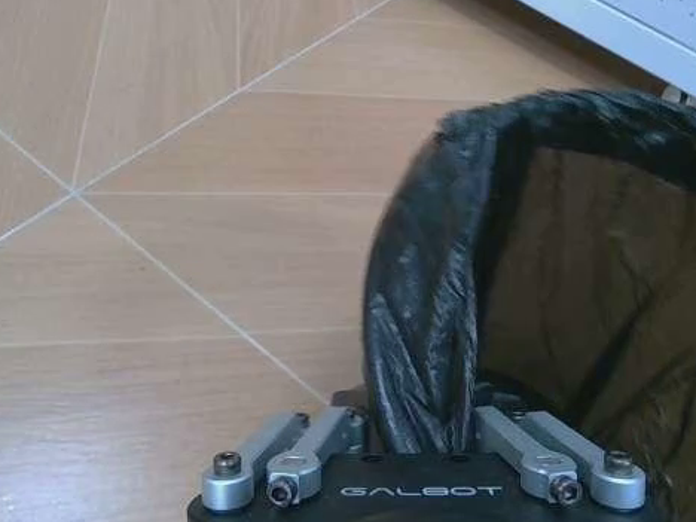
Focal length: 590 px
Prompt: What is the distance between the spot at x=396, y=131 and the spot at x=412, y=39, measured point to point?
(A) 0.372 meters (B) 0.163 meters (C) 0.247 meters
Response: (B)

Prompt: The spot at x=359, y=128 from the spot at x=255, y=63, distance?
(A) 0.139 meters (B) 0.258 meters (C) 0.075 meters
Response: (A)

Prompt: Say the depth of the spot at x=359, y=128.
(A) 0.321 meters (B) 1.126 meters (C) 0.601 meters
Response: (C)

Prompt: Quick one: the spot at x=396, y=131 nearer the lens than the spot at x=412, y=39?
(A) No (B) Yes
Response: (B)

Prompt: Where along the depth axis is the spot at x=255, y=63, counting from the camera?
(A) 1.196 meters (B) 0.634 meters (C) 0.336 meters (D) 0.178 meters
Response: (B)

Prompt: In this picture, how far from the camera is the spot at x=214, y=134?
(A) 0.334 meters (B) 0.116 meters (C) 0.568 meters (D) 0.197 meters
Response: (C)

